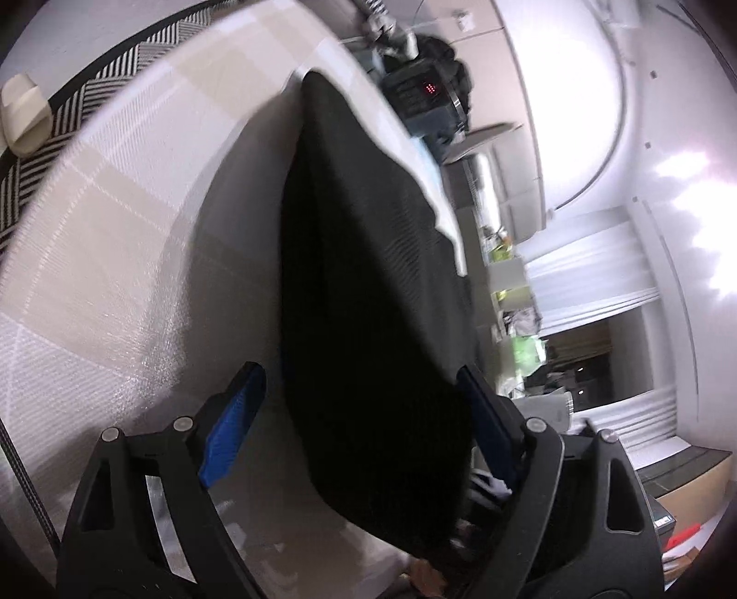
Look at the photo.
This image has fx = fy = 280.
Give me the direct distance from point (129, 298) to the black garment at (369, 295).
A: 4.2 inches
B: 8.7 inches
A
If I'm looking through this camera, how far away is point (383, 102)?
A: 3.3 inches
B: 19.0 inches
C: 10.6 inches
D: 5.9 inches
B
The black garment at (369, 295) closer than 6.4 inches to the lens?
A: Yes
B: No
A
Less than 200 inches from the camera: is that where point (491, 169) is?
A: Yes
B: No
A
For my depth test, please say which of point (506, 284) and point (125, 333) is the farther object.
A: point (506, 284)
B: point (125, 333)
A
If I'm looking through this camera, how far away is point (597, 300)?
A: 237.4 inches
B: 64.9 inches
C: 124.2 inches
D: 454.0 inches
C
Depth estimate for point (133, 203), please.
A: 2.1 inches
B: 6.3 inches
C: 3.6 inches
C
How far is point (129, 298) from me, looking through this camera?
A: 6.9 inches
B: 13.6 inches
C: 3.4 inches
C
